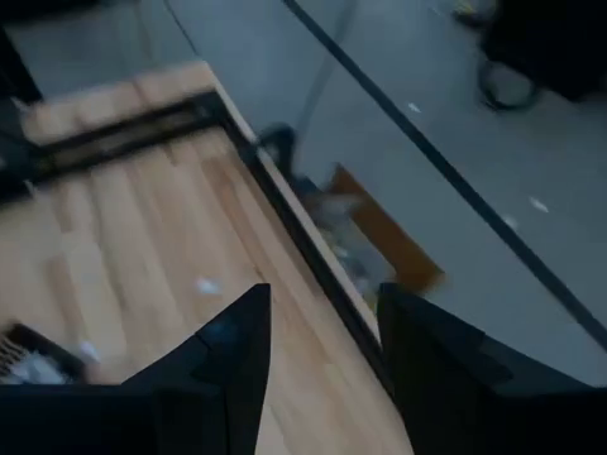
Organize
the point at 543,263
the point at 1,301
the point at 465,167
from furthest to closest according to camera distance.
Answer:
the point at 465,167 > the point at 543,263 > the point at 1,301

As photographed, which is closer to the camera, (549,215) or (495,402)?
(495,402)

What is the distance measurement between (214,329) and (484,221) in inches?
70.52

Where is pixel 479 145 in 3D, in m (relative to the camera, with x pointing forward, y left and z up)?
(1.939, -0.811, 0.376)

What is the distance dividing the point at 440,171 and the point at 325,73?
77.8 cm

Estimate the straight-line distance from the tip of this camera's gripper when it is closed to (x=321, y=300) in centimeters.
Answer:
45.5

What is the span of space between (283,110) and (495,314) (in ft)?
4.039

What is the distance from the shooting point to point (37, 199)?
600 mm

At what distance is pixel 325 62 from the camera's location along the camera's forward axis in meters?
2.172

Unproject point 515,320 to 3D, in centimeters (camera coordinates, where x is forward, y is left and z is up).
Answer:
(148.0, -74.4, -32.7)

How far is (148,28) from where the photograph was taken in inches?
86.23

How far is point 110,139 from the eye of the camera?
0.660 meters

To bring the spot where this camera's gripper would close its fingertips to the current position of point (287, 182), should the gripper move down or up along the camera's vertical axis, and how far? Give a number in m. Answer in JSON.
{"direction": "up", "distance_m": 0.091}

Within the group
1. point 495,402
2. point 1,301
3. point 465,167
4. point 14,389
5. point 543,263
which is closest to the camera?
point 14,389

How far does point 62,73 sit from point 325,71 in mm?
1286

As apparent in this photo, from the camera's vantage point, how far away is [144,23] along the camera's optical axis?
7.272 ft

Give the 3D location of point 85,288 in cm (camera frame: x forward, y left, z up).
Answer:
(53.2, 28.9, -8.1)

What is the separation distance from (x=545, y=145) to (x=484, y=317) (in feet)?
3.285

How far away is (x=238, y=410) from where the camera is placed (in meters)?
0.066

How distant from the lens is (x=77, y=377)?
466 millimetres

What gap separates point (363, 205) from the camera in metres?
0.823

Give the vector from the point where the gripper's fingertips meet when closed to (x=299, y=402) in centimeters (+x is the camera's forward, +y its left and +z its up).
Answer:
(37.5, 1.1, -18.7)

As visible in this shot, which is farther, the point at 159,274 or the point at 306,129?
the point at 306,129

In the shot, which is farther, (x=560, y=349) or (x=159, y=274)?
(x=560, y=349)

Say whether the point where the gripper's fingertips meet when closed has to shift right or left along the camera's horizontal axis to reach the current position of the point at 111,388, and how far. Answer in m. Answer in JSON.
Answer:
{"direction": "left", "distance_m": 0.023}

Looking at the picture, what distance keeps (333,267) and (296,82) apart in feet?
5.491

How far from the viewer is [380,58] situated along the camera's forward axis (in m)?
2.231
